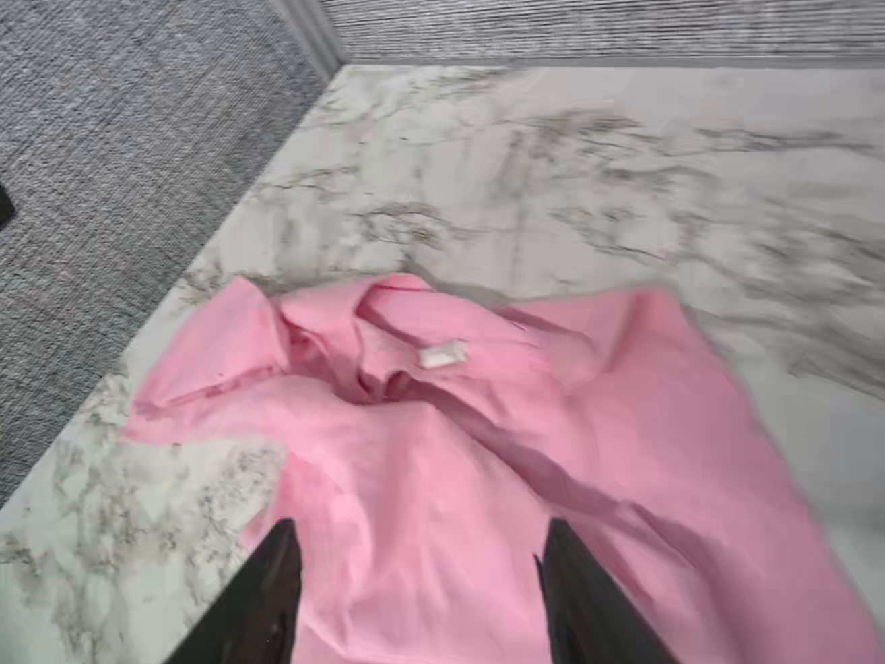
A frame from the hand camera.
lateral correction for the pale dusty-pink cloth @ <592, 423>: right
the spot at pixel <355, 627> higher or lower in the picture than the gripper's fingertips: lower
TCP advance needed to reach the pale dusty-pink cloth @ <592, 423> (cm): 14.8
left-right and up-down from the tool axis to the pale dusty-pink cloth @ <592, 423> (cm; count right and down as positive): (10.5, 10.4)
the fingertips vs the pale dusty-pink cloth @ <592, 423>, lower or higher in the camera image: lower
